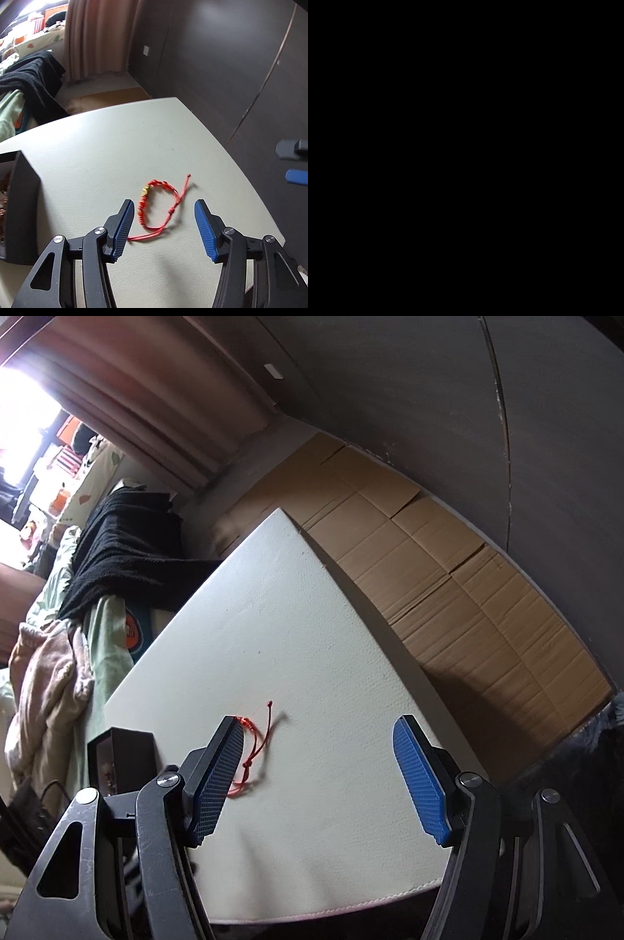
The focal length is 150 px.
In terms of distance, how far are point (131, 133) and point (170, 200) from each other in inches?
4.72

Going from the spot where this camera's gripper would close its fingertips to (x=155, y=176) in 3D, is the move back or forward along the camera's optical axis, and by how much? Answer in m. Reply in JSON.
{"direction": "forward", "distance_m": 0.055}

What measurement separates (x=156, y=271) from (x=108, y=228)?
86 millimetres

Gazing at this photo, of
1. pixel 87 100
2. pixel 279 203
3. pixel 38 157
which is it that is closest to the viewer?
pixel 38 157

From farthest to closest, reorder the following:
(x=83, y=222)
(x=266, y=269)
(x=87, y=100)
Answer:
(x=87, y=100)
(x=83, y=222)
(x=266, y=269)

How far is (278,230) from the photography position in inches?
5.45

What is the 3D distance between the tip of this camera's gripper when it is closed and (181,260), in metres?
0.068

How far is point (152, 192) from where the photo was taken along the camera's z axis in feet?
0.552

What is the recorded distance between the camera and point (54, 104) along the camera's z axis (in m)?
0.596

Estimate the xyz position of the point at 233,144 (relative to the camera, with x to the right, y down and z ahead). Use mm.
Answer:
(348, -49, 577)

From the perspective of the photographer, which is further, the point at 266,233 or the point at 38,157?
the point at 38,157

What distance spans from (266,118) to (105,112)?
1.696ft

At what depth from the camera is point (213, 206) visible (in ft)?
0.538

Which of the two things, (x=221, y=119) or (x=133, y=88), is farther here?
(x=133, y=88)

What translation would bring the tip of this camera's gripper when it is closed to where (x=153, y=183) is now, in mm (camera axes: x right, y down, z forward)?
(-9, -8, 46)

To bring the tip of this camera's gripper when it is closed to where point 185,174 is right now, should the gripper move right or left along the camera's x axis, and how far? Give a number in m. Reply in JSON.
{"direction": "right", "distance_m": 0.034}

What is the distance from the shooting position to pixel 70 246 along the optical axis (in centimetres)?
6.0

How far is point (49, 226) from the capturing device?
4.67 inches

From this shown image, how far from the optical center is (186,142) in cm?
23.0

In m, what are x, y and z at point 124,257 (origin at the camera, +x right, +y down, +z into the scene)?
(-0.031, 0.102, 0.116)

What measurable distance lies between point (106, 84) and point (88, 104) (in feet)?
1.173

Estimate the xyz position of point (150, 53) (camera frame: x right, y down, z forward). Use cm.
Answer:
(-4.6, -82.9, 99.6)

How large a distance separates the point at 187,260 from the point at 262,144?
52.0 cm

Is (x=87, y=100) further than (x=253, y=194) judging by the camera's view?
Yes

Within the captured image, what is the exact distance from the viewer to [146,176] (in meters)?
0.182

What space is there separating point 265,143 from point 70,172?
0.589 metres

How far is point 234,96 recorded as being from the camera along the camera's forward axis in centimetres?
50.2
